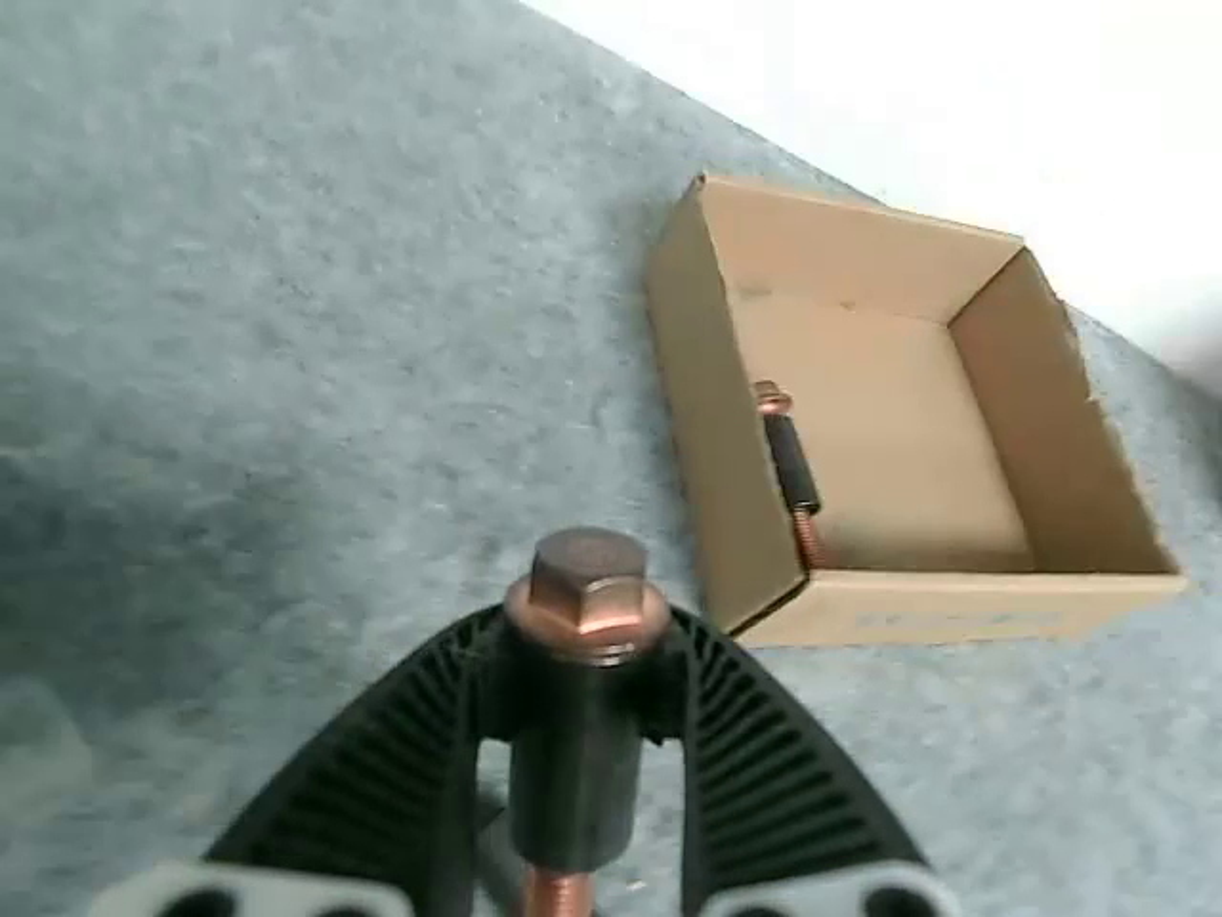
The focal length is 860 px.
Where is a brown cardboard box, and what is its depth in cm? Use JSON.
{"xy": [986, 516], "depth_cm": 33.7}
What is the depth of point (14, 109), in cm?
26.1
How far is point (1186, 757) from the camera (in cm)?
31.7
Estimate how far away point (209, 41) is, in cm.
30.7
